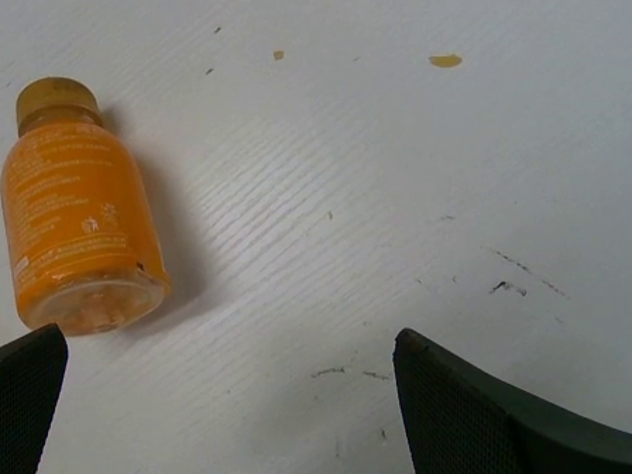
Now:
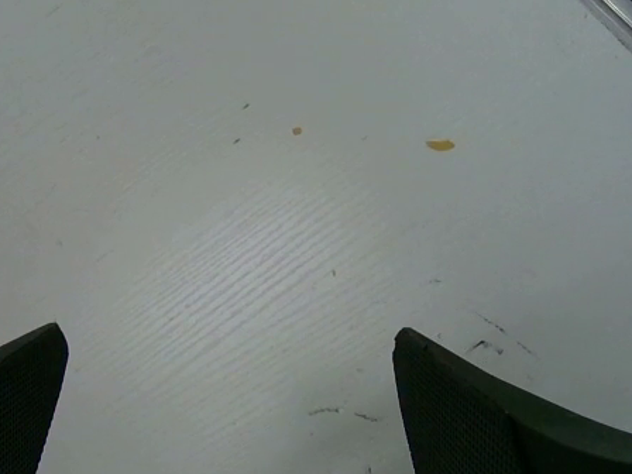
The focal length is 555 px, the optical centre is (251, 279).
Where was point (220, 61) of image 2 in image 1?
out of view
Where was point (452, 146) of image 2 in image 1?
[458, 61]
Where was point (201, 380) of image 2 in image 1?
[187, 346]
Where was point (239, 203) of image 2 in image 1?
[217, 143]
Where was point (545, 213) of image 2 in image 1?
[568, 132]
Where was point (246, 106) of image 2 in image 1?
[218, 30]
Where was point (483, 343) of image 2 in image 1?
[503, 284]
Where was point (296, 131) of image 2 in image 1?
[278, 55]
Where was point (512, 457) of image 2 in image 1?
on the gripper
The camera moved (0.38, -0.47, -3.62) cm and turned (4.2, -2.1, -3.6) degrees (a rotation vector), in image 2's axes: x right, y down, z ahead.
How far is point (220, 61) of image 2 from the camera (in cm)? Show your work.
Same point in image 1: out of view, so can't triangulate
Depth ≈ 33.3 cm
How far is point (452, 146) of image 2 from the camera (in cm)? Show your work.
Same point in image 1: (458, 61)
Lens distortion: small
With the camera's turn undone = (458, 61) rotated by (-4.2, 2.1, 3.6) degrees = (488, 118)
Disparity in x = 488 - 452 = 36 px
Pixels from centre = 488 - 251 = 237 px
Depth = (focal length * move right - pixels from centre * move ahead) / disparity = (555 * 0.38 - 237 * (-3.62)) / 36 = (210.9 - (-857.94)) / 36 = 1068.84 / 36 = 29.7 cm
